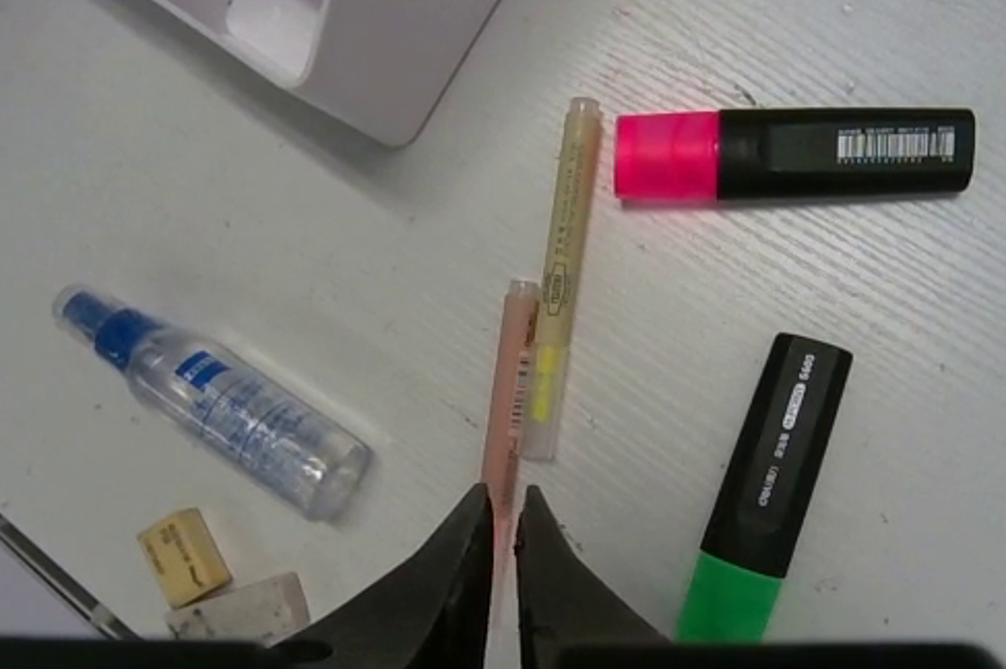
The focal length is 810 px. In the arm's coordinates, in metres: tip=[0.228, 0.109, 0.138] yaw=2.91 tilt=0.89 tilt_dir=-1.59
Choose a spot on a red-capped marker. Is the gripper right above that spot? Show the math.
Red-capped marker: pixel (798, 151)
Spot straight below the gripper: (616, 454)
Offset right in the image ≈ 0.056 m
Offset up in the image ≈ 0.092 m
Image right, in the arm's axes = (cos(yaw), sin(yaw)) = (cos(2.91), sin(2.91)) = (-0.973, 0.230)
Image up, in the arm's axes = (-sin(yaw), cos(yaw)) = (-0.230, -0.973)
Move = offset right × image right + offset up × image up = 0.056 × (-0.973, 0.230) + 0.092 × (-0.230, -0.973) = (-0.076, -0.077) m
Target = tip + move = (0.228, 0.109) + (-0.076, -0.077) = (0.152, 0.032) m
Length of the move = √((-0.076)² + (-0.077)²) = 0.108 m
Lined up (within 0.02 m)? 0.108 ≥ 0.02, so no
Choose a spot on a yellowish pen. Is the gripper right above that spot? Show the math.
Yellowish pen: pixel (564, 257)
Spot straight below the gripper: (616, 454)
Offset right in the image ≈ -0.016 m
Offset up in the image ≈ 0.065 m
Image right, in the arm's axes = (cos(yaw), sin(yaw)) = (cos(2.91), sin(2.91)) = (-0.973, 0.230)
Image up, in the arm's axes = (-sin(yaw), cos(yaw)) = (-0.230, -0.973)
Move = offset right × image right + offset up × image up = -0.016 × (-0.973, 0.230) + 0.065 × (-0.230, -0.973) = (0.001, -0.067) m
Target = tip + move = (0.228, 0.109) + (0.001, -0.067) = (0.229, 0.042) m
Length of the move = √(0.001² + (-0.067)²) = 0.067 m
Lined up (within 0.02 m)? 0.067 ≥ 0.02, so no
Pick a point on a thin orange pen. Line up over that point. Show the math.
Thin orange pen: pixel (513, 378)
Spot straight below the gripper: (616, 454)
Offset right in the image ≈ -0.034 m
Offset up in the image ≈ 0.025 m
Image right, in the arm's axes = (cos(yaw), sin(yaw)) = (cos(2.91), sin(2.91)) = (-0.973, 0.230)
Image up, in the arm's axes = (-sin(yaw), cos(yaw)) = (-0.230, -0.973)
Move = offset right × image right + offset up × image up = -0.034 × (-0.973, 0.230) + 0.025 × (-0.230, -0.973) = (0.027, -0.032) m
Target = tip + move = (0.228, 0.109) + (0.027, -0.032) = (0.255, 0.077) m
Length of the move = √(0.027² + (-0.032)²) = 0.042 m
Already lined up (within 0.02 m)? 0.042 ≥ 0.02, so no
